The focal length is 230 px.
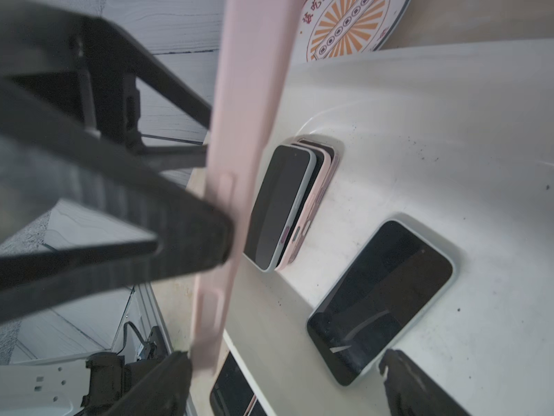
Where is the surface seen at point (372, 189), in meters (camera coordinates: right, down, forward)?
(0.102, -0.018, 0.245)

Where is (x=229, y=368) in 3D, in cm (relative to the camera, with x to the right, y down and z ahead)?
(-6.8, 21.5, 32.7)

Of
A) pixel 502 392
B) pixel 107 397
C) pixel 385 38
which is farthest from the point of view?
pixel 107 397

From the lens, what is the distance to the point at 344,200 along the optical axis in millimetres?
266

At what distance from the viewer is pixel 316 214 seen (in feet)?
0.945

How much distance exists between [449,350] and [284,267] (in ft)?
0.599

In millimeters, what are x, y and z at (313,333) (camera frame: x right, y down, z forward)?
(40, 128, 248)

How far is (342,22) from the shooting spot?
0.315m

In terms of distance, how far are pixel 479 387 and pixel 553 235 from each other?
0.360ft

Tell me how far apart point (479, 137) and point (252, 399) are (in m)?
0.356

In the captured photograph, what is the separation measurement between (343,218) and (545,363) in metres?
0.176

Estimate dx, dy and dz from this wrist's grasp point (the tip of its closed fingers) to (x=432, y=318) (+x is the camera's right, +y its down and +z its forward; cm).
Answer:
(12.4, 2.9, 9.1)

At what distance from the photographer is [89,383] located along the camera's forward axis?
0.351m

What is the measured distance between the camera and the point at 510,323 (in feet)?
0.494

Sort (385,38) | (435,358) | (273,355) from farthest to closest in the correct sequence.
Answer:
(385,38) → (273,355) → (435,358)

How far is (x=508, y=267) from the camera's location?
0.158 metres

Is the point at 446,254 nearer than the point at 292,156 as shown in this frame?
Yes

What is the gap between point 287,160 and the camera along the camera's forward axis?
29.4 centimetres

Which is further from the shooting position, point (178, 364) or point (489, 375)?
point (489, 375)

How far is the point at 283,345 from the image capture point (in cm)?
23.9

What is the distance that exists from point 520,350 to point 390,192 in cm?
14.3

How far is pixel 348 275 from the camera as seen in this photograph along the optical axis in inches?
9.40

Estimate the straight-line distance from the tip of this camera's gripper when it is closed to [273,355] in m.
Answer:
0.155

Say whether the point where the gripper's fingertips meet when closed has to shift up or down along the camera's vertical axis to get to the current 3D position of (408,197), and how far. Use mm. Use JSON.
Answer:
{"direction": "up", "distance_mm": 64}

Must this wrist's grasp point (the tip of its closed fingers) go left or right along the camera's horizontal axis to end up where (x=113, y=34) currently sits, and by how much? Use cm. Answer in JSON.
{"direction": "left", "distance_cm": 7.2}

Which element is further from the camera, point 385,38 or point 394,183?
point 385,38

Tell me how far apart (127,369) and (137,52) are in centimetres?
48.7
